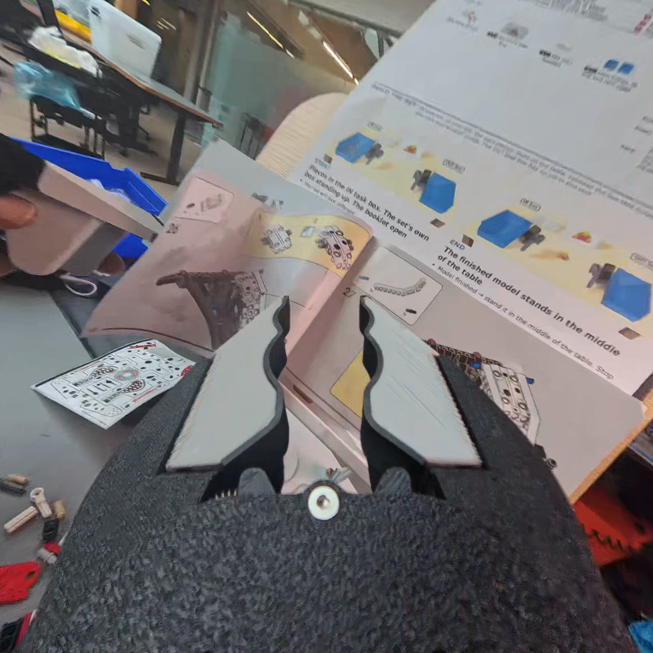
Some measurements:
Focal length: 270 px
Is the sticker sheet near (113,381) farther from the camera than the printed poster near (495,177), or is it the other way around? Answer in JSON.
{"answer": "sticker sheet"}
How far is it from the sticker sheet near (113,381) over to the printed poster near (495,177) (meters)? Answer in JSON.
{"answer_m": 0.40}
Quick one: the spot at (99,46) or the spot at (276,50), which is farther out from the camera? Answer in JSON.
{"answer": "spot at (276,50)"}
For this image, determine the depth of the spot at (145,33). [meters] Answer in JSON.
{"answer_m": 3.00}
